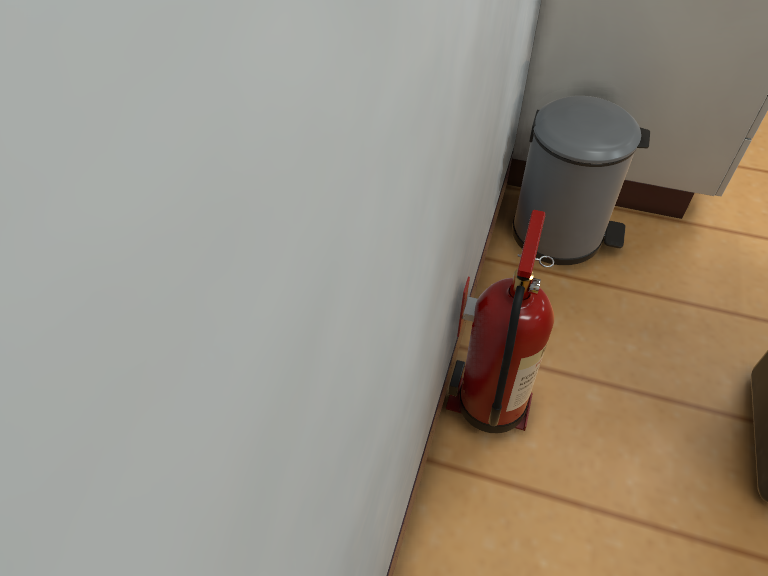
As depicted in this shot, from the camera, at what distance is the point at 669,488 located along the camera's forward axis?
51.22 inches

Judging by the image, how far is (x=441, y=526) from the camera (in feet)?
4.119

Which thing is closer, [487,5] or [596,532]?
[487,5]

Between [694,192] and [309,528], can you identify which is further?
[694,192]

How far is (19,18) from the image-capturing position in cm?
11.9

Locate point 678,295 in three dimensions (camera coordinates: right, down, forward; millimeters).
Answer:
(761, 19, 1626)

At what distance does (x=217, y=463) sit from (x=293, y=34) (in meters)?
0.173

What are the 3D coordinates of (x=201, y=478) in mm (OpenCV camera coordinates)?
(-72, 75, 248)

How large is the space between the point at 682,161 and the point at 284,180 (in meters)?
1.661

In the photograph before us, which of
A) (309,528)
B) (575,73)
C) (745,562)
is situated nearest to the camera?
(309,528)

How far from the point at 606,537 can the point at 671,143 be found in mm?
1004

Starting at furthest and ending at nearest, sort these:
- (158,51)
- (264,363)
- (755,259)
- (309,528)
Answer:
(755,259) > (309,528) > (264,363) > (158,51)

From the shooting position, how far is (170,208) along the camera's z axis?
0.600ft

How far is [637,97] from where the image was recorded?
1574mm

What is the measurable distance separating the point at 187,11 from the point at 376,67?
19.0 centimetres

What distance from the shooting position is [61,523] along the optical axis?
0.167 meters

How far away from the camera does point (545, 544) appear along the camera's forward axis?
1.232m

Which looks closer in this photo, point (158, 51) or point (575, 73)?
point (158, 51)

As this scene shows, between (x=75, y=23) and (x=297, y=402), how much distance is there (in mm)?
248

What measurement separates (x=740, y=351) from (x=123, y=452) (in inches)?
64.03

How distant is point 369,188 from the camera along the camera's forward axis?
39.1 centimetres

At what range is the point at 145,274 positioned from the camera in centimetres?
17.8

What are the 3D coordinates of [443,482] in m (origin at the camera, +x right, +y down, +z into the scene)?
(0.124, 0.406, 1.313)
